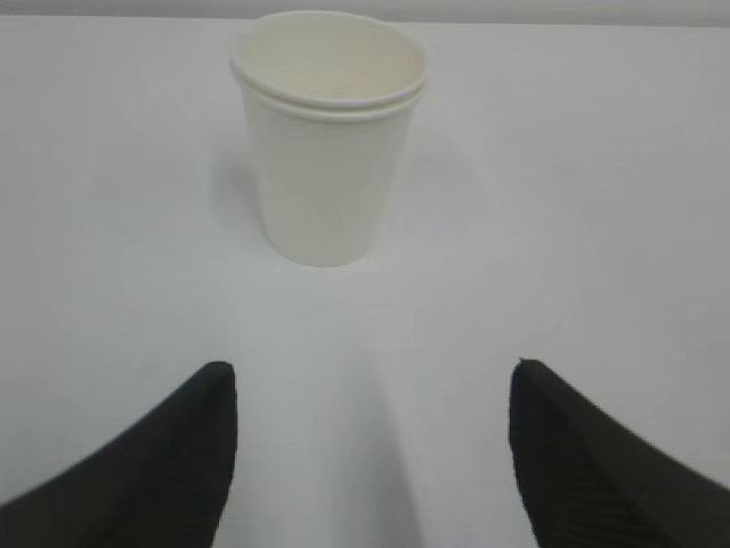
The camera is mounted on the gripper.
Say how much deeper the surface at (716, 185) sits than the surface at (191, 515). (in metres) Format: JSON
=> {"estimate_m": 0.232}
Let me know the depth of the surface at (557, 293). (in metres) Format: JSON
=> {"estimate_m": 0.250}
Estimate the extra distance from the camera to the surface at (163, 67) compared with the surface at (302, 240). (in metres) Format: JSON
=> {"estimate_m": 0.118}
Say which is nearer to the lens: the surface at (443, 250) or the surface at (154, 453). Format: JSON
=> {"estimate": "surface at (154, 453)"}
